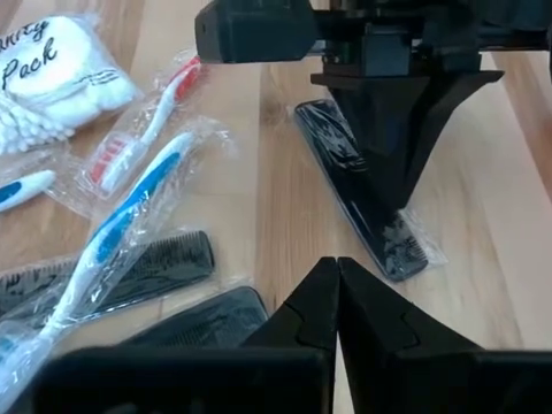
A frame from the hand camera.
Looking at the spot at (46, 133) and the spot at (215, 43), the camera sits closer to the spot at (215, 43).
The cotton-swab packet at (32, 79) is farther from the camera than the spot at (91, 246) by 0.038 metres.
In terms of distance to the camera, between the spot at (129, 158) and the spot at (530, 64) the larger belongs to the spot at (530, 64).
